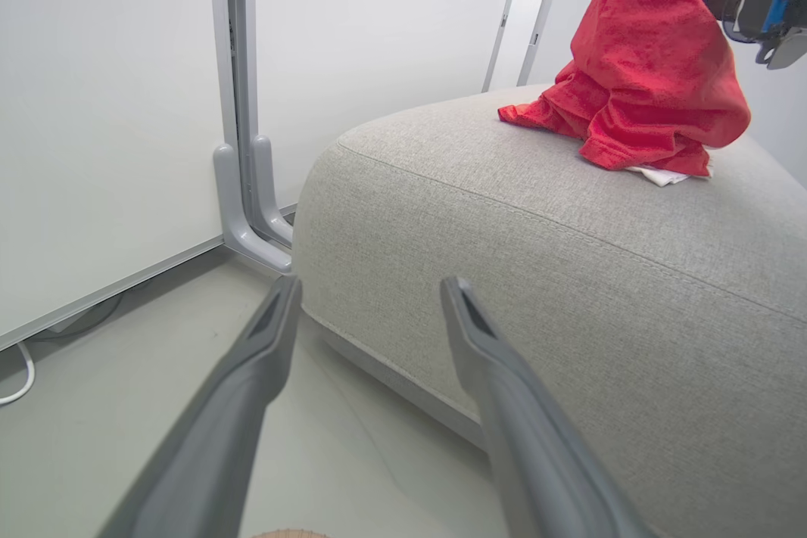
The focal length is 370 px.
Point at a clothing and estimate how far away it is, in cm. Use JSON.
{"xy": [649, 99], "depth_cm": 30.8}
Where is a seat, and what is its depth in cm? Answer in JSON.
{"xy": [579, 303], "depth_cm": 27.7}
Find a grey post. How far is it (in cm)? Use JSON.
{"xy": [244, 114], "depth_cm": 62.1}
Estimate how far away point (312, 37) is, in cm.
65.8
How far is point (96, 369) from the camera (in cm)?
50.6
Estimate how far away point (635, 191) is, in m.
0.302
